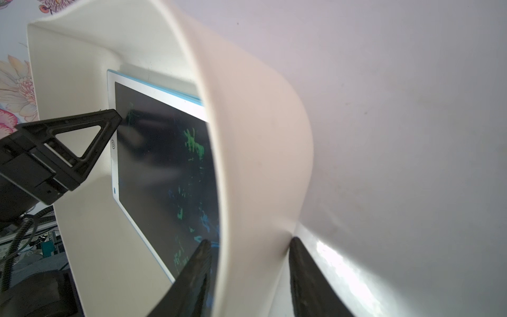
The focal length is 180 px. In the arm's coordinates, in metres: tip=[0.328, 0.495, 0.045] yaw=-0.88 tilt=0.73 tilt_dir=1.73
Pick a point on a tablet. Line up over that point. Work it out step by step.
Tablet: at (162, 173)
Spot straight below the gripper: (248, 253)
Gap right in the picture ≈ -0.111 m
Gap up in the picture ≈ 0.022 m
Picture right, in the arm's axes = (cos(yaw), sin(yaw)) = (cos(-0.88), sin(-0.88)) = (0.637, -0.771)
Picture up, in the arm's axes = (-sin(yaw), cos(yaw)) = (0.771, 0.637)
Move = gap right × picture right + gap up × picture up = -0.111 × (0.637, -0.771) + 0.022 × (0.771, 0.637) = (-0.054, 0.100) m
New position = tip + move = (0.328, 0.495) + (-0.054, 0.100) = (0.274, 0.595) m
Distance to move = √((-0.054)² + 0.100²) = 0.114 m
Lined up before the move (within 0.02 m)? 0.114 ≥ 0.02, so no
